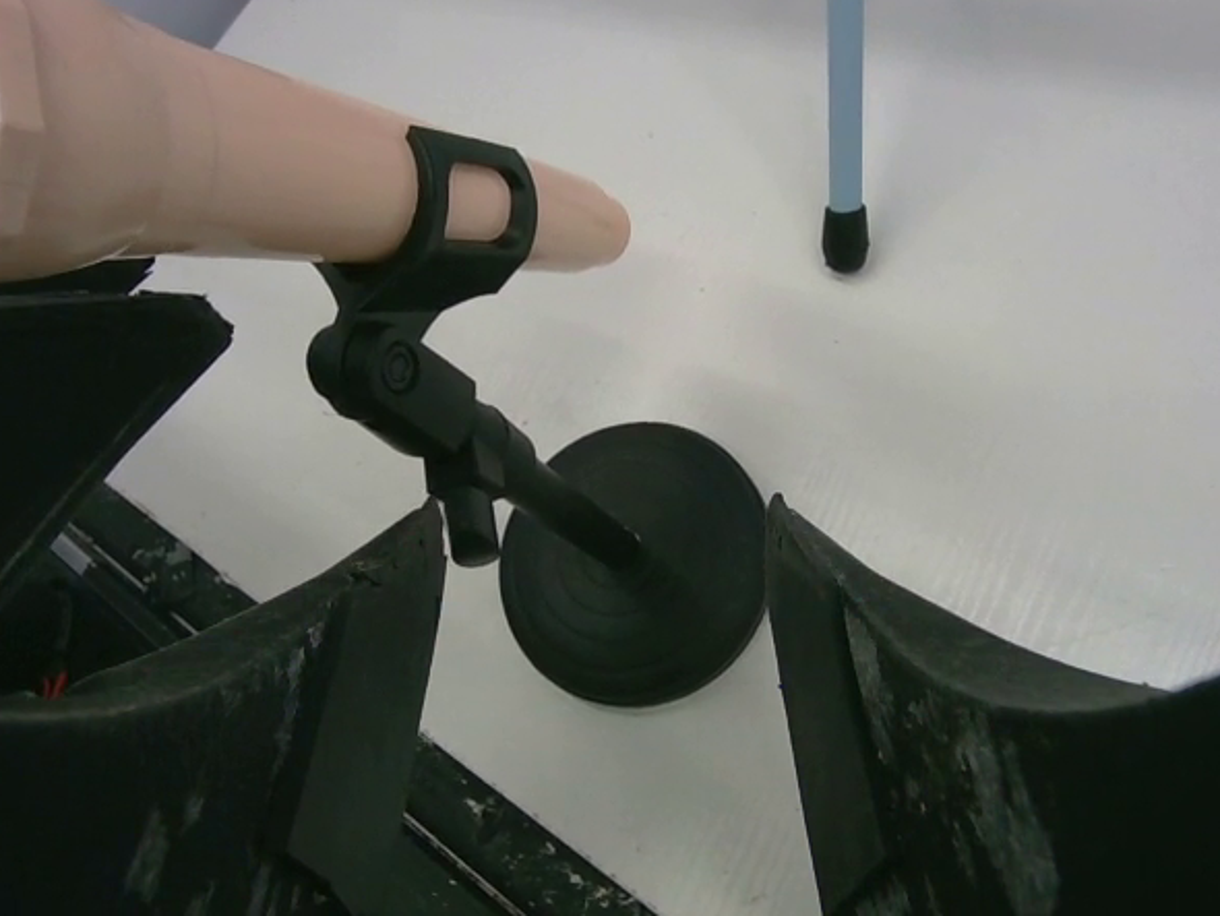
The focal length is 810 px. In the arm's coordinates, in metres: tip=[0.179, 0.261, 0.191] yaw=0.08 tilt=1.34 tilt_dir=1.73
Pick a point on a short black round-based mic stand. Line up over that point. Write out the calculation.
Short black round-based mic stand: pixel (633, 548)
Where the gripper would land: (786, 672)
Offset right in the picture ≈ -0.050 m
Offset up in the picture ≈ 0.047 m
Picture right, in the arm's axes = (cos(yaw), sin(yaw)) = (cos(0.08), sin(0.08)) = (0.997, 0.080)
Picture up, in the arm's axes = (-sin(yaw), cos(yaw)) = (-0.080, 0.997)
Move = offset right × picture right + offset up × picture up = -0.050 × (0.997, 0.080) + 0.047 × (-0.080, 0.997) = (-0.054, 0.043) m
Target = tip + move = (0.179, 0.261) + (-0.054, 0.043) = (0.125, 0.304) m
Distance to move = √((-0.054)² + 0.043²) = 0.069 m
Already lined up (within 0.02 m)? 0.069 ≥ 0.02, so no
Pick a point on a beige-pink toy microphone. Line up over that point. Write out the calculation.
Beige-pink toy microphone: pixel (123, 139)
Where the gripper would land: (786, 672)
Offset right in the picture ≈ -0.035 m
Offset up in the picture ≈ 0.034 m
Picture right, in the arm's axes = (cos(yaw), sin(yaw)) = (cos(0.08), sin(0.08)) = (0.997, 0.080)
Picture up, in the arm's axes = (-sin(yaw), cos(yaw)) = (-0.080, 0.997)
Move = offset right × picture right + offset up × picture up = -0.035 × (0.997, 0.080) + 0.034 × (-0.080, 0.997) = (-0.038, 0.031) m
Target = tip + move = (0.179, 0.261) + (-0.038, 0.031) = (0.141, 0.292) m
Distance to move = √((-0.038)² + 0.031²) = 0.049 m
Already lined up (within 0.02 m)? 0.049 ≥ 0.02, so no
